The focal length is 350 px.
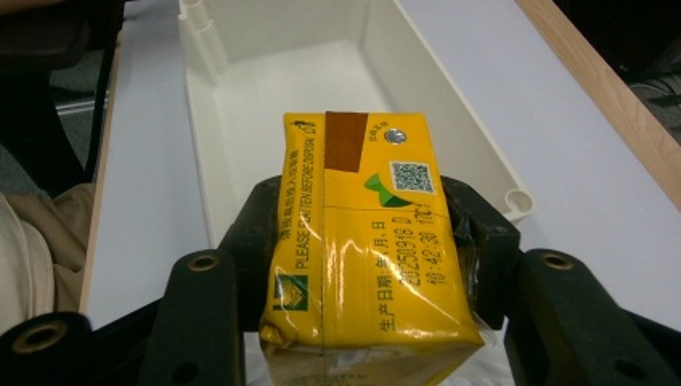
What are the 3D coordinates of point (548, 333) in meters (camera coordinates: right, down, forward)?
(0.035, 0.024, 0.058)

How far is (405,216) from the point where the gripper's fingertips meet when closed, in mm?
30

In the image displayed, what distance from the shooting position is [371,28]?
368mm

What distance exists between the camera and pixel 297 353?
0.069m

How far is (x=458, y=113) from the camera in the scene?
0.263 m

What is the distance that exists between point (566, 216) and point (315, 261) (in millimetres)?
301

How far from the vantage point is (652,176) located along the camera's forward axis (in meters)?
0.332

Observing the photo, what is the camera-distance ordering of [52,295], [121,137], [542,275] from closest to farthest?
[542,275]
[52,295]
[121,137]

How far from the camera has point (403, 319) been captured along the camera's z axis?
70mm

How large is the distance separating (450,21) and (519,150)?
205mm

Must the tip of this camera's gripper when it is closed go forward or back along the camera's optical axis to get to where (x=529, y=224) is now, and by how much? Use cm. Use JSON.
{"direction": "forward", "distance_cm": 18.3}

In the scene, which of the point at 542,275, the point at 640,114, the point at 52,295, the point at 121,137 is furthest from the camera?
the point at 640,114

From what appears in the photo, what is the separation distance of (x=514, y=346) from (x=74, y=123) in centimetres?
143.8

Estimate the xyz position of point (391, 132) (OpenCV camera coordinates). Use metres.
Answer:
(0.014, -0.017, 0.097)

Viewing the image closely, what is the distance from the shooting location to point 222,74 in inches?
14.61

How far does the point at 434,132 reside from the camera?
0.301m

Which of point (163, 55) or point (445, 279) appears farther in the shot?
point (163, 55)

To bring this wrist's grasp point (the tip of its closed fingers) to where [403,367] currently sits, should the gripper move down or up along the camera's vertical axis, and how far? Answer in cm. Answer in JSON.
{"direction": "down", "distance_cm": 3.2}

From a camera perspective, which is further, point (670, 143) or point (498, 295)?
point (670, 143)

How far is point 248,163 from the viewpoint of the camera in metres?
0.323

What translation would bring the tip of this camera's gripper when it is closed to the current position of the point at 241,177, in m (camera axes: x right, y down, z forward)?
(-0.097, -0.020, 0.203)

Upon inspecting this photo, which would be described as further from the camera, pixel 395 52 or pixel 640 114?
pixel 640 114

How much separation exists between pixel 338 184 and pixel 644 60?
1.621 meters

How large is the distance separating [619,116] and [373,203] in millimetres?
420

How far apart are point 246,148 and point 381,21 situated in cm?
18.2

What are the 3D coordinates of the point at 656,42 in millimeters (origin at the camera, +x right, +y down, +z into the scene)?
(1064, -504, 1170)

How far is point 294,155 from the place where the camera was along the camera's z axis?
93mm
